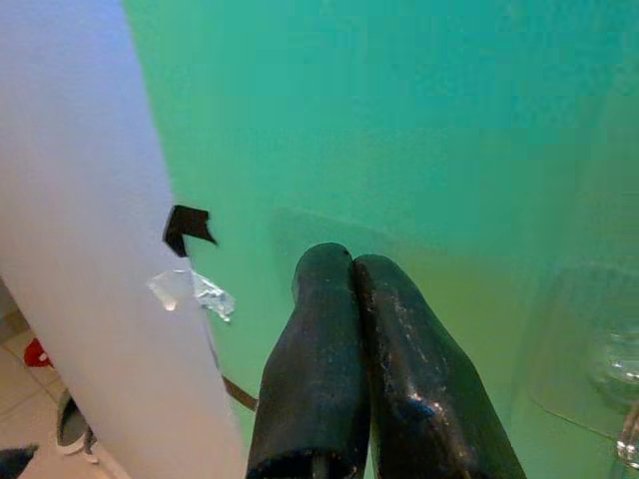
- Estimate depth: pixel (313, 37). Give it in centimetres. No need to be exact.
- 12cm
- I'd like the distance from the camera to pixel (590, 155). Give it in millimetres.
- 88mm
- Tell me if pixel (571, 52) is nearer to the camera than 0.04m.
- No
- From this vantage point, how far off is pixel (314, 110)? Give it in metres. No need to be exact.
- 0.13m
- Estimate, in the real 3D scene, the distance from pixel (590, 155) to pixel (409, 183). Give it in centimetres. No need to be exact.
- 5cm
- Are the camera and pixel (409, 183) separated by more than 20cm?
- No
